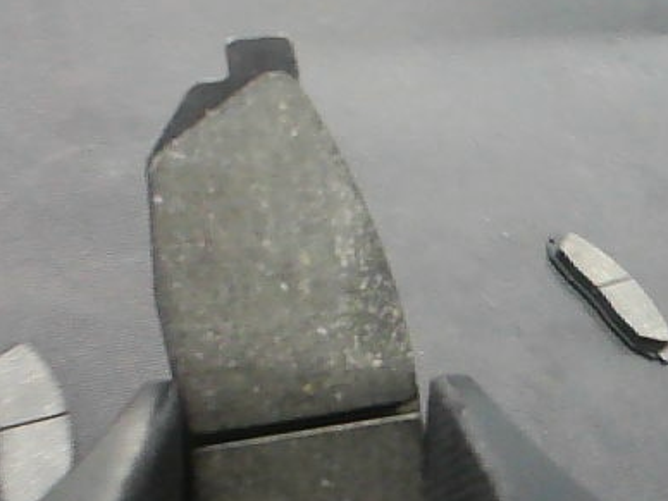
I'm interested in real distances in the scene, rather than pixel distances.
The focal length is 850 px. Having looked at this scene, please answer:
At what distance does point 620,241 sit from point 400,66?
0.825 feet

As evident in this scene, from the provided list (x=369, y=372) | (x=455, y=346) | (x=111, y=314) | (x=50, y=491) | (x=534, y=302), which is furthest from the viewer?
(x=534, y=302)

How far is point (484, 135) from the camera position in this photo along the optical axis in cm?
70.8

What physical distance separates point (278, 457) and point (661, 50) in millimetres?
887

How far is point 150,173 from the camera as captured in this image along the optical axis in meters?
0.128

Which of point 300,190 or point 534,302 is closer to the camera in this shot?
point 300,190

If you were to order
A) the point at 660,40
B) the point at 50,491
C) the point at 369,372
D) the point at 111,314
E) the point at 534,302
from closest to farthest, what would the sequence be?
the point at 50,491 → the point at 369,372 → the point at 111,314 → the point at 534,302 → the point at 660,40

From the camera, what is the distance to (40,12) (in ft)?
2.281

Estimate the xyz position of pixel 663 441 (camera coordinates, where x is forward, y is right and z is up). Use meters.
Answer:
(0.510, 0.192, -0.111)

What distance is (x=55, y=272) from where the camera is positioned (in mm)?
496

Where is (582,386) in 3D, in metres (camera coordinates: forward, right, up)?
(0.526, 0.151, -0.082)

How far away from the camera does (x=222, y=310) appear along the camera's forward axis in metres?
0.123

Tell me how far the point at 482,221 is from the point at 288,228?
20.02 inches

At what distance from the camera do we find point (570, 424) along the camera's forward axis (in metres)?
0.502

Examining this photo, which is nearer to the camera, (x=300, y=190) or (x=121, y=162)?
(x=300, y=190)

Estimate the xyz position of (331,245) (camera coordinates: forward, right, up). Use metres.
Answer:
(0.126, 0.000, 0.001)

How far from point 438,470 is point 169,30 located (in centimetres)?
66.1

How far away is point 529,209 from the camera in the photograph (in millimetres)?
645

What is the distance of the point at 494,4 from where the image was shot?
898 millimetres

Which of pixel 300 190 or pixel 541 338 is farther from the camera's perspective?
pixel 541 338

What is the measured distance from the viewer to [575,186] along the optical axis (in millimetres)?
680

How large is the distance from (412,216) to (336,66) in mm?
196

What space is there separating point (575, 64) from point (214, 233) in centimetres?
77.4
